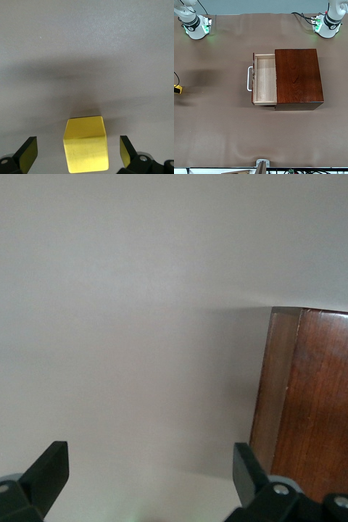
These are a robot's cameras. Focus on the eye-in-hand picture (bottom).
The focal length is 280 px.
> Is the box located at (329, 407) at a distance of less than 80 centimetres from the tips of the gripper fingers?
yes
